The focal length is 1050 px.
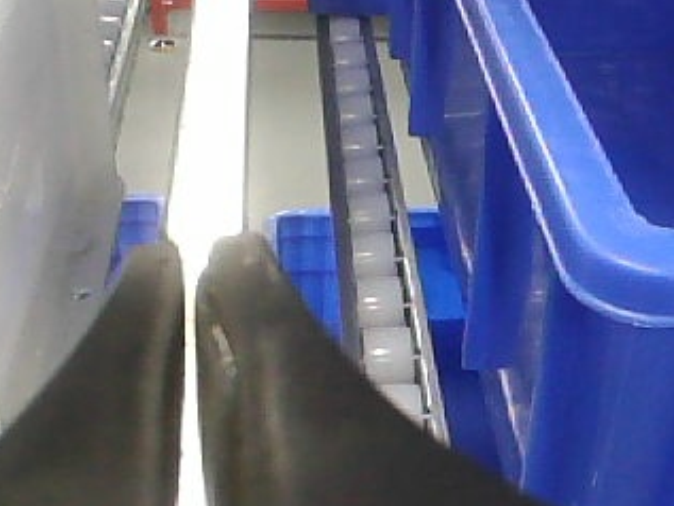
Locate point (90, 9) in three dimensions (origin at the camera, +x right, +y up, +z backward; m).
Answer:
(-0.111, 0.110, -0.479)

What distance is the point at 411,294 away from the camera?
499 millimetres

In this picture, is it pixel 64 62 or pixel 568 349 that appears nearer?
pixel 568 349

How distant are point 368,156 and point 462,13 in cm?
24.5

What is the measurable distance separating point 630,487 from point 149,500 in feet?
0.772

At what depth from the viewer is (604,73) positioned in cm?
63.9

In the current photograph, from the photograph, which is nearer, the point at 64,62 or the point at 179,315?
the point at 179,315

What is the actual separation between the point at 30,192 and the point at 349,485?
12.50 inches

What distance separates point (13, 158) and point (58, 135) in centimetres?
7.7

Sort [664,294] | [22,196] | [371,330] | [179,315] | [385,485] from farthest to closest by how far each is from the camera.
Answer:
[371,330]
[22,196]
[664,294]
[179,315]
[385,485]

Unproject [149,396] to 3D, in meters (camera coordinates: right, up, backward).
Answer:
(-0.015, -0.012, -0.089)

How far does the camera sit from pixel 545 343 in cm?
28.2

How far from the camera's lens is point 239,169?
0.551 meters

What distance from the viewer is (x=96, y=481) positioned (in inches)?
2.90

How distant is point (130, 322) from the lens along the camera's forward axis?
10.2 centimetres

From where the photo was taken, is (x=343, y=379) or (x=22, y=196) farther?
(x=22, y=196)

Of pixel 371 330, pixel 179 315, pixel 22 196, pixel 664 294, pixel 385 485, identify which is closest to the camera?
pixel 385 485

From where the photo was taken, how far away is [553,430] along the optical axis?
296 mm

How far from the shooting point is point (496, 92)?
1.002ft

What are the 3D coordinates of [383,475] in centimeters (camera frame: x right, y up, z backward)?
(0.3, -1.6, -7.4)

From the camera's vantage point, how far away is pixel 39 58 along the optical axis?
1.242 ft

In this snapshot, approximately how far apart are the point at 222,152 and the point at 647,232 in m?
0.359

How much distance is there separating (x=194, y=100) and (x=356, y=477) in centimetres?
55.2
